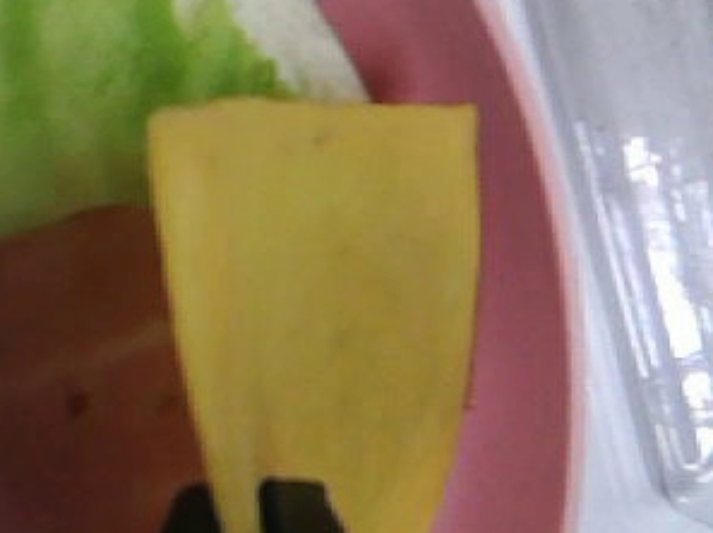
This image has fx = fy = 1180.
Q: At what distance from the camera does the spot at (x=459, y=42) appear?
A: approx. 6.7 inches
Q: Give me the depth of the spot at (x=510, y=385).
A: approx. 7.4 inches
Q: distance from camera to the spot at (x=606, y=51)?
A: approx. 9.0 inches
Q: How far does the camera sit from the spot at (x=536, y=66)?
A: approx. 8.7 inches
Q: Tell me the distance between the camera and the spot at (x=639, y=248).
A: approx. 9.4 inches
Q: how far away is the spot at (x=109, y=524) from the camera in this shot
A: approx. 5.4 inches
Q: How much distance separates the camera from the spot at (x=3, y=330)?
A: approx. 5.1 inches
